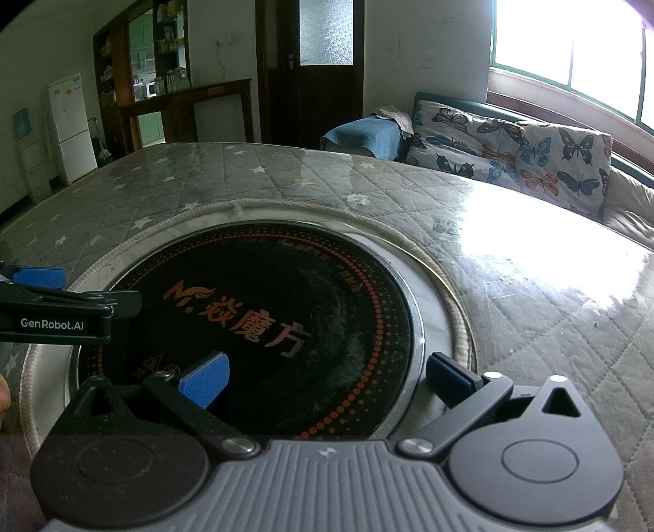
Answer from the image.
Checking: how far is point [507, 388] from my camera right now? Around 75 mm
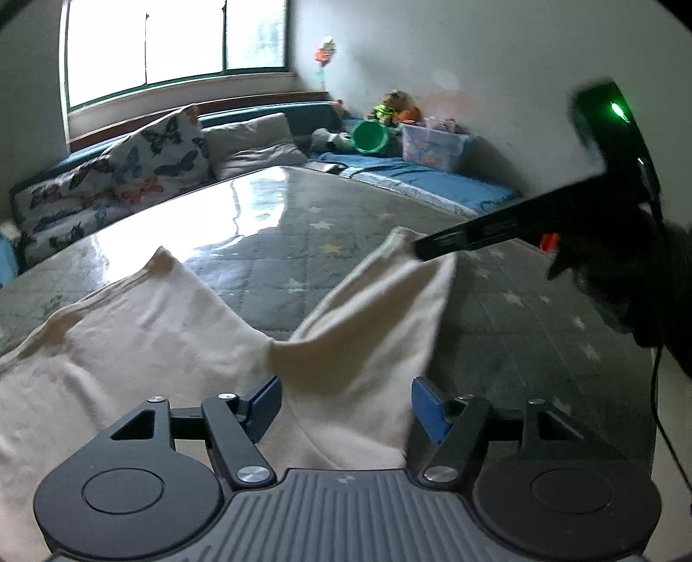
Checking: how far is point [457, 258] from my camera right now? Around 336 mm
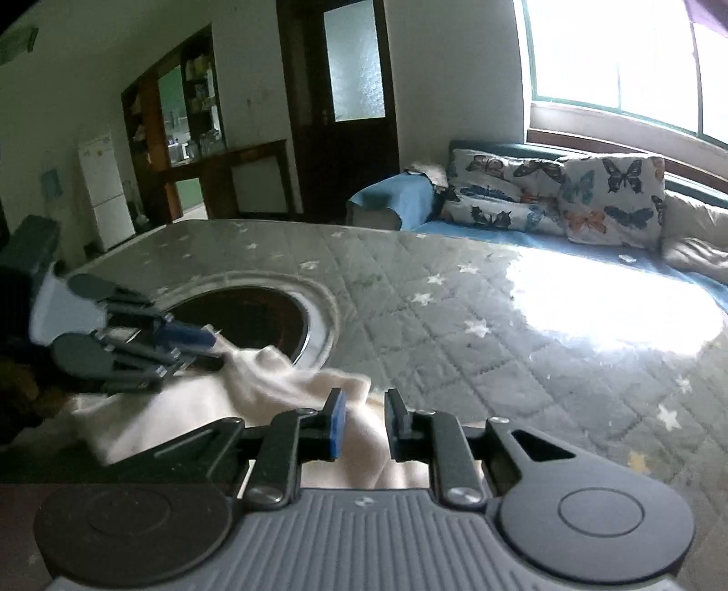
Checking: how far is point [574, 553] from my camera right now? Around 34 mm
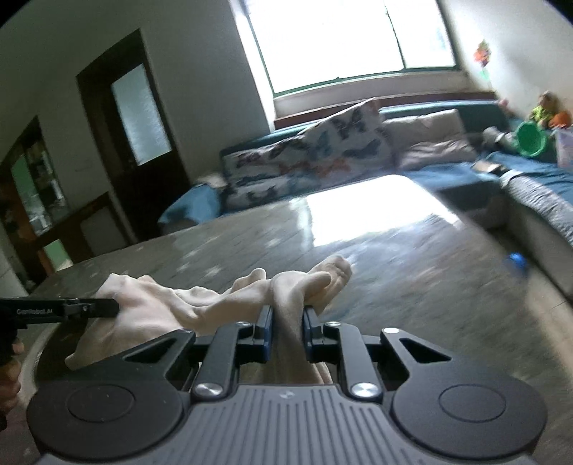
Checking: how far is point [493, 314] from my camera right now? Around 174 mm
